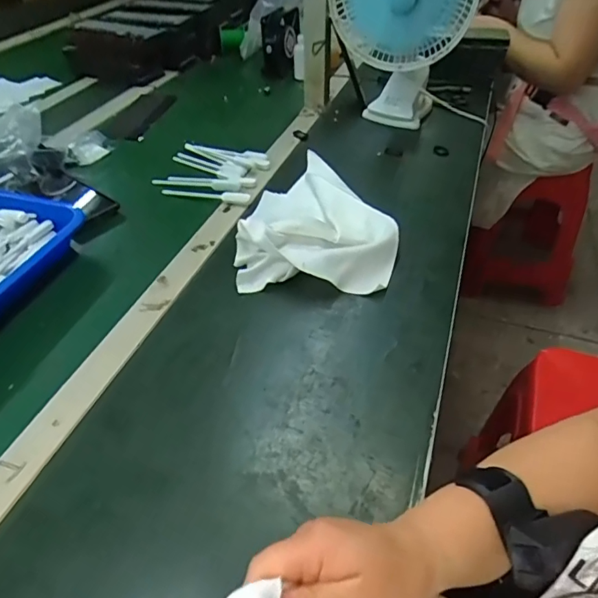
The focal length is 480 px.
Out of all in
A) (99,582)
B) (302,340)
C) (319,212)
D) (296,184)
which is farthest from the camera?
(296,184)

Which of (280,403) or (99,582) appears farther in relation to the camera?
(280,403)

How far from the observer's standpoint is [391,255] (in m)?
0.56

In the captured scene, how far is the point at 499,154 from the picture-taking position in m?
1.32

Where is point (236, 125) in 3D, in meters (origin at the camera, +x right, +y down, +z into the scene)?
(-0.122, -0.340, 0.945)

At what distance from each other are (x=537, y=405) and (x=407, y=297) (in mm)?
572

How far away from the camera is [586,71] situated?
111.4cm

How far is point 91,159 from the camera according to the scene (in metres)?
0.81

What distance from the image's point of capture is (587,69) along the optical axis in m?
1.10

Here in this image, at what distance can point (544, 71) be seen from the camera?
111.5cm

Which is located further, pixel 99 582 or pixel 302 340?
pixel 302 340

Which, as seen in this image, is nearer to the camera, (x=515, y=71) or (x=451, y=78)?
(x=451, y=78)

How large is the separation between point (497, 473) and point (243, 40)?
1.21m

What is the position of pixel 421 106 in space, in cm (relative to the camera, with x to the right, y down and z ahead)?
(22.7, -35.7, 89.4)

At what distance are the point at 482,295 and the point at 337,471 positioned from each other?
1.53 meters

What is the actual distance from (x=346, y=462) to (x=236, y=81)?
971mm

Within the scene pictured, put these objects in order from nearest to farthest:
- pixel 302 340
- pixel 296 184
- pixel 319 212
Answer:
pixel 302 340 < pixel 319 212 < pixel 296 184

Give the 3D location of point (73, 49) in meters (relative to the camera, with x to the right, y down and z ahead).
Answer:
(-0.517, -0.572, 1.105)

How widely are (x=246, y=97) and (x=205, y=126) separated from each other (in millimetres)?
150

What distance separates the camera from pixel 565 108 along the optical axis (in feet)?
3.82

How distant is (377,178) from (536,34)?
68.3 cm

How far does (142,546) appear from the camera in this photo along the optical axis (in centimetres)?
34.7

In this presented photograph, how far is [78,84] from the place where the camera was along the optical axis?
1040mm
